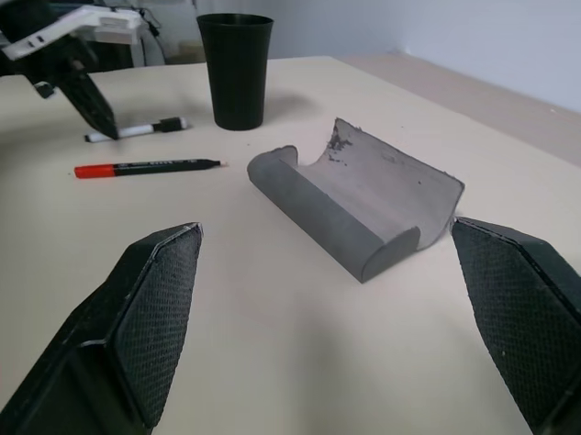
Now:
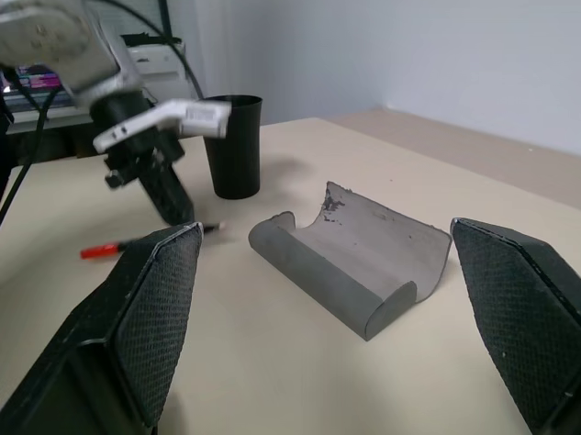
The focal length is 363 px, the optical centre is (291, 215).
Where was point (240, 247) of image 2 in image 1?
[238, 178]
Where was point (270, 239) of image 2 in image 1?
[270, 173]
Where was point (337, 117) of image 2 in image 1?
[351, 56]
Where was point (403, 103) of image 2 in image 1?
[423, 47]
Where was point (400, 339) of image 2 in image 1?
[397, 284]
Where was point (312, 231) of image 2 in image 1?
[315, 169]
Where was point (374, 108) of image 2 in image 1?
[392, 51]
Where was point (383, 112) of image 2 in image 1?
[400, 56]
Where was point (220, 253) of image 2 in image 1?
[216, 184]
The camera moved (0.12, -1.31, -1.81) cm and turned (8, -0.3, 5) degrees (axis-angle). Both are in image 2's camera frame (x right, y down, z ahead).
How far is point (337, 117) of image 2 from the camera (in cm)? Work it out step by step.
Same point in image 1: (351, 56)
Lens distortion: small
Without the rotation = (351, 56) rotated by (-8, 0.3, -5) degrees = (339, 109)
Parallax in y = 109 − 117 = -8 px, too small to triangulate
Depth by eye ≈ 82.5 cm
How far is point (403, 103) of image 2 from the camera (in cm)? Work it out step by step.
Same point in image 1: (423, 47)
Lens distortion: small
Without the rotation = (423, 47) rotated by (-8, 0.3, -5) degrees = (406, 95)
Parallax in y = 95 − 103 = -8 px, too small to triangulate
Depth by eye ≈ 80.6 cm
